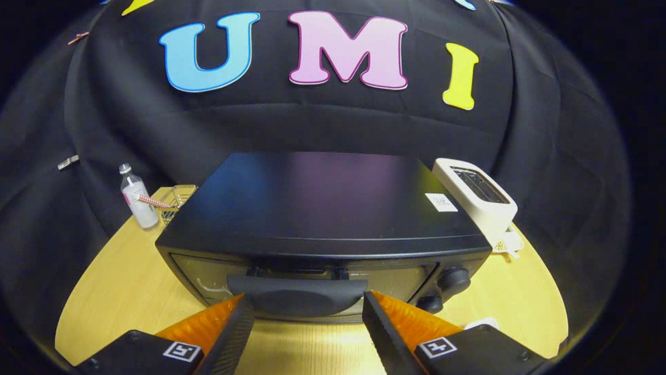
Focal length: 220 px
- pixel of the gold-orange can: Gold-orange can not found
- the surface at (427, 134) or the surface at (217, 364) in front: The surface at (217, 364)
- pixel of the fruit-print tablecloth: Not in frame
